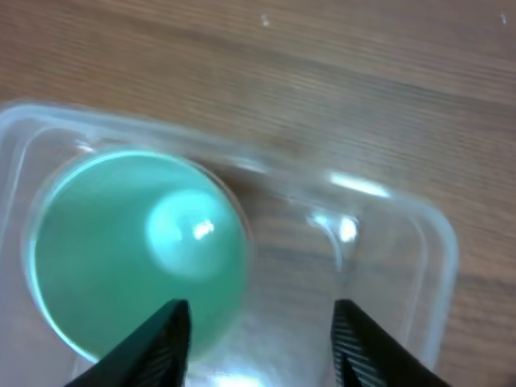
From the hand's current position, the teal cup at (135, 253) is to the left.
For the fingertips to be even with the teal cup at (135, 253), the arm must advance 5.5 centimetres.
